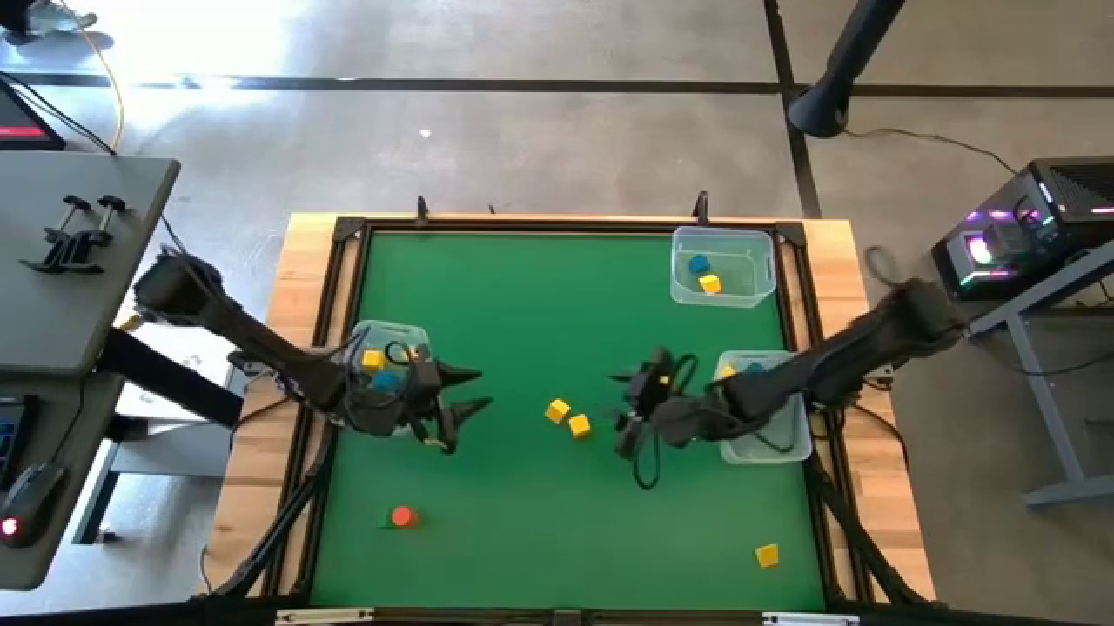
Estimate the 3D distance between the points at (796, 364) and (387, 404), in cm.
55.1
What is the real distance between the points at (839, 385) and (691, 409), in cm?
31.5
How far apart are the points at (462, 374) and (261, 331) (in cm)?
30.1
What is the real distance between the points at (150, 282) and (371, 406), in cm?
32.0
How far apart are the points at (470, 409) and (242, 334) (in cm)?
33.6
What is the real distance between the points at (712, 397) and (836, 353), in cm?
16.7
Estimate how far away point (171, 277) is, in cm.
71.7
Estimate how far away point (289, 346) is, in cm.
77.2
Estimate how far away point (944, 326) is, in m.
0.66
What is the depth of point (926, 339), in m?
0.68
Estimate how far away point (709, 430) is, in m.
0.74
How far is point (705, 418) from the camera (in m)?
0.72
